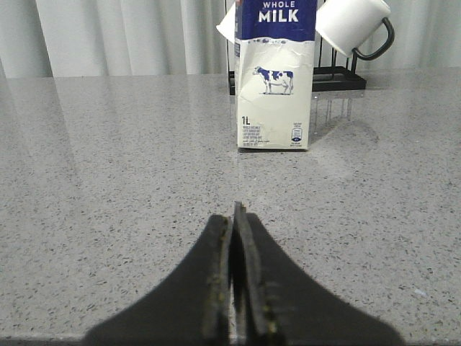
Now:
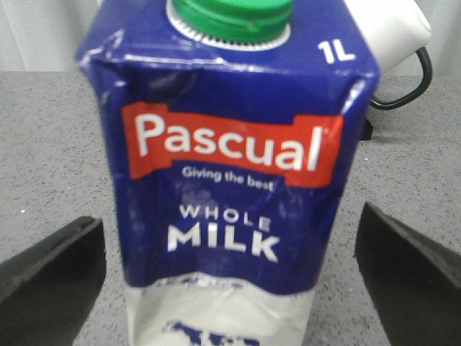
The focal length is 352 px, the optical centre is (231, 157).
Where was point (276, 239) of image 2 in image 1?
[297, 10]
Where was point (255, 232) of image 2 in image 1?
[289, 10]
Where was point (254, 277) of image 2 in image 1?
[290, 36]
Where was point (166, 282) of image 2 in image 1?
[256, 39]
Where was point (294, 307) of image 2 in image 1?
[305, 49]
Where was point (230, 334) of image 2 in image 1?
[280, 71]
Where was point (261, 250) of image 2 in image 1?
[292, 18]
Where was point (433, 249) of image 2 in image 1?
on the gripper
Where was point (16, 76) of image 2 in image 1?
[128, 80]
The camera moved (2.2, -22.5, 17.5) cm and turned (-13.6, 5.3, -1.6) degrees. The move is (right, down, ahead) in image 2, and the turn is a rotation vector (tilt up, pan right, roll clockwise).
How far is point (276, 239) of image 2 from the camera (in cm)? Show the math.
In image 1: (297, 10)
Lens distortion: small
Corrected for the turn = (297, 10) rotated by (13.6, -5.3, 1.6) degrees = (276, -96)
Parallax in y = -96 - 239 = -335 px
Pixels from centre = -96 - 157 = -253 px
Depth = (focal length * move down - pixels from centre * move ahead) / parallax = (352 * (-22.5) - (-253) * 17.5) / (-335) = (-7920 - (-4427.5)) / (-335) = -3492.5 / (-335) = 10.4 cm
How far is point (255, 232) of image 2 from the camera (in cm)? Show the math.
In image 1: (289, 10)
Lens distortion: small
Corrected for the turn = (289, 10) rotated by (13.6, -5.3, 1.6) degrees = (268, -97)
Parallax in y = -97 - 232 = -329 px
Pixels from centre = -97 - 157 = -254 px
Depth = (focal length * move down - pixels from centre * move ahead) / parallax = (352 * (-22.5) - (-254) * 17.5) / (-329) = (-7920 - (-4445)) / (-329) = -3475 / (-329) = 10.6 cm
